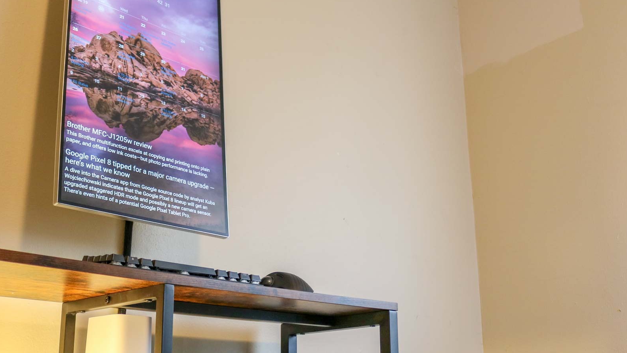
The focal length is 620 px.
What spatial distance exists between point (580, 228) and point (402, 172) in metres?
0.71

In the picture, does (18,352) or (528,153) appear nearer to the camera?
(18,352)

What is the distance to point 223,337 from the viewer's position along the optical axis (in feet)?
5.58

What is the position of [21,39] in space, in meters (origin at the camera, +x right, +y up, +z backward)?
(-0.69, 0.33, -1.49)

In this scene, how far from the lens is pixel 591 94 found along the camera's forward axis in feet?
7.94

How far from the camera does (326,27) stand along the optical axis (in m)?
2.32

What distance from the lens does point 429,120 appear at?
264 centimetres

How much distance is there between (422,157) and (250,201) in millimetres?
944

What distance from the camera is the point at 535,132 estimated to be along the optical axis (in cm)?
258

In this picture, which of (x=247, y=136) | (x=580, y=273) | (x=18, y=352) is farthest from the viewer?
(x=580, y=273)

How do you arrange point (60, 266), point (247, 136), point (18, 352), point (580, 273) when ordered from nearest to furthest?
point (60, 266)
point (18, 352)
point (247, 136)
point (580, 273)

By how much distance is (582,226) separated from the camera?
2.36 m

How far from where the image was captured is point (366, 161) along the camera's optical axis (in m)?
2.30

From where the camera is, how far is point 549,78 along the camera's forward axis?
2573 mm

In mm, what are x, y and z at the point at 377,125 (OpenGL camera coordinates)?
(245, 196, -2388)

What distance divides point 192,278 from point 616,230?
171cm

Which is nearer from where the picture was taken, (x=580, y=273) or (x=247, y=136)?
(x=247, y=136)

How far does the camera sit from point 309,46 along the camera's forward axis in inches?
87.8

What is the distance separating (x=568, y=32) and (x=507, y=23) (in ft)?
1.00

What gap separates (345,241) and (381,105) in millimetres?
604

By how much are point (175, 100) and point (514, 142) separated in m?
1.63

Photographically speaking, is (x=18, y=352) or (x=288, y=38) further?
(x=288, y=38)

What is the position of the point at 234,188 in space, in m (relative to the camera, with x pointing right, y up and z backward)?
(-0.23, -0.04, -1.85)
